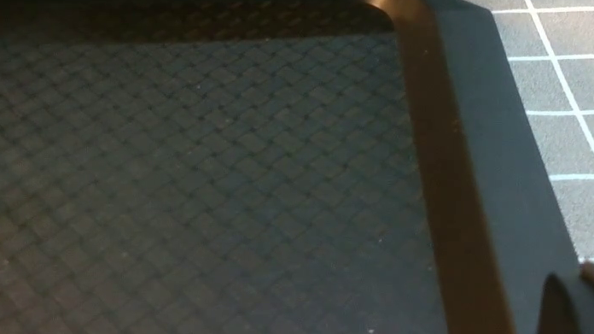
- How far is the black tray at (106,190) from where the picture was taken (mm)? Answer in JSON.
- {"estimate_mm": 310}
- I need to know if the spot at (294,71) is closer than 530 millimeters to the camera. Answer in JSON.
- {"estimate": true}
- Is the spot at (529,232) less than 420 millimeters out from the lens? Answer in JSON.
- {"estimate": true}
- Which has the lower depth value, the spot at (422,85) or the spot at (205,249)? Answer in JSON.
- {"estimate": "spot at (205,249)"}
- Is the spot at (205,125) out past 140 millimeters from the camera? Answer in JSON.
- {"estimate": true}
